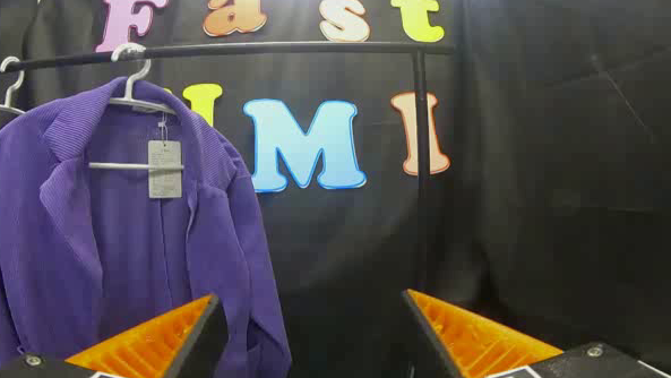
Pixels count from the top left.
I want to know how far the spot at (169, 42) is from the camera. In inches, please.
41.6 inches.
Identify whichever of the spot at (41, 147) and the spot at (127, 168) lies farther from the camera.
The spot at (127, 168).
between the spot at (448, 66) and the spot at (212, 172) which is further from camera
The spot at (448, 66).
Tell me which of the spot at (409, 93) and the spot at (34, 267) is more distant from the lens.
The spot at (409, 93).
